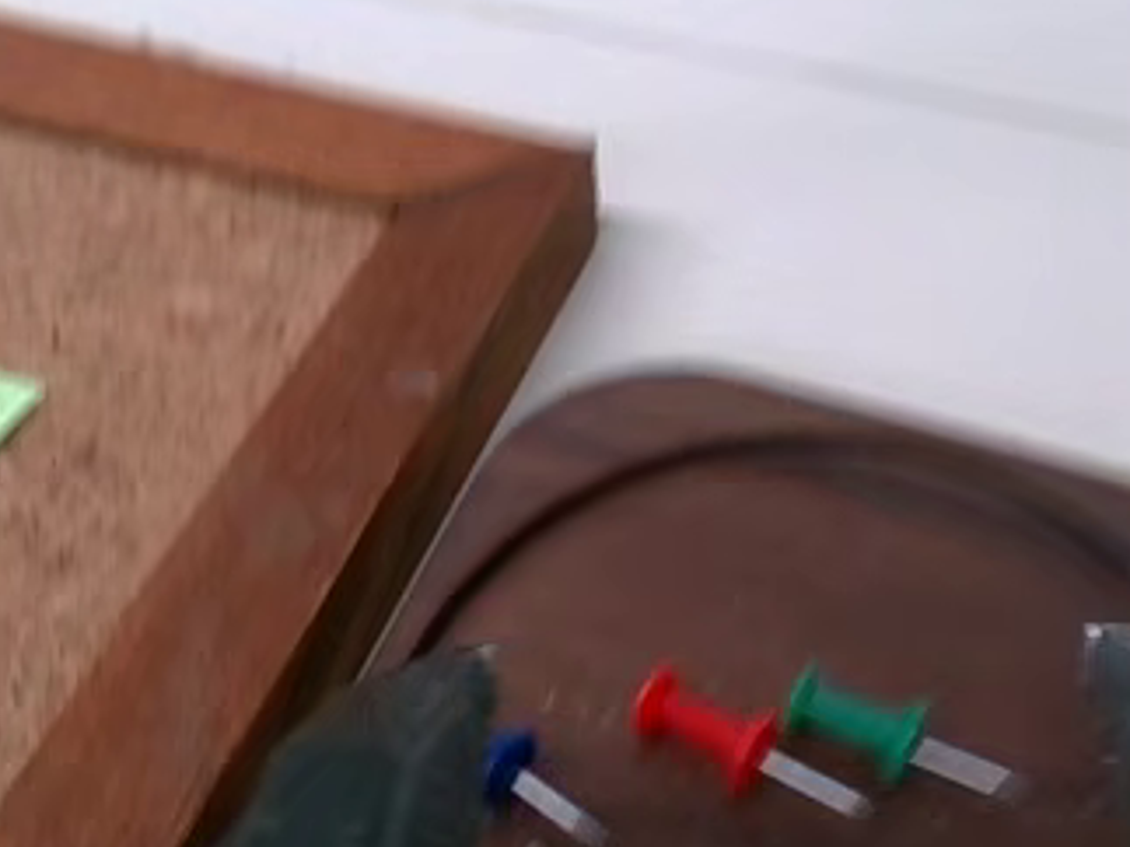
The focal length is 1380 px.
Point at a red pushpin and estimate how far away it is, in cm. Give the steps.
Position in the image: (736, 740)
Endpoints: (642, 686), (857, 818)
Size in pixels = sqrt((857 - 642)**2 + (818 - 686)**2) = 252 px
Real size ~ 2.4 cm
Distance = focal length * real size / size in pixels = 1380 * 2.4 / 252 = 13.1 cm
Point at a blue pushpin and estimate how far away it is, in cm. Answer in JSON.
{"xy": [512, 782], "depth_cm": 13.0}
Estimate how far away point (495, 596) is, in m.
0.14
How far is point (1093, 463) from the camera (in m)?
0.16
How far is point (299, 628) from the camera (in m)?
0.13
